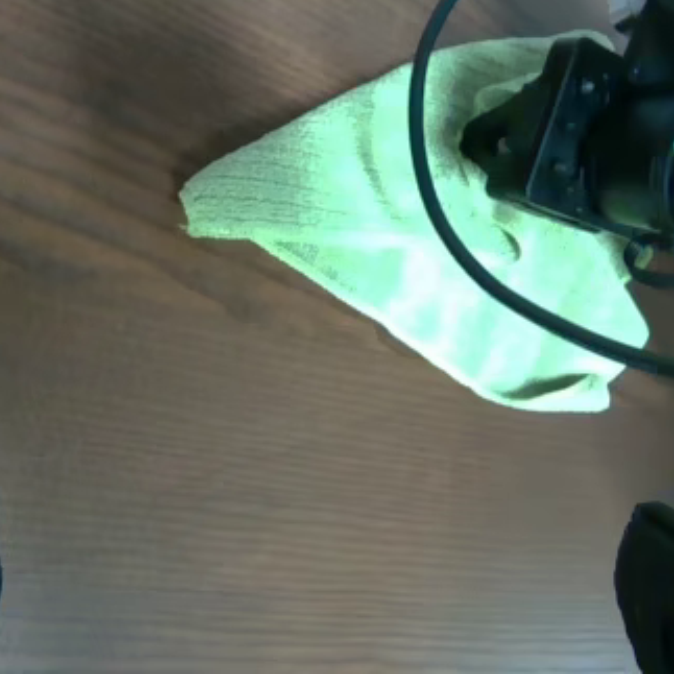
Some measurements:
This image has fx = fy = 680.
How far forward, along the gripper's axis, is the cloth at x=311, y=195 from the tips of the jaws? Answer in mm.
Approximately 216 millimetres.

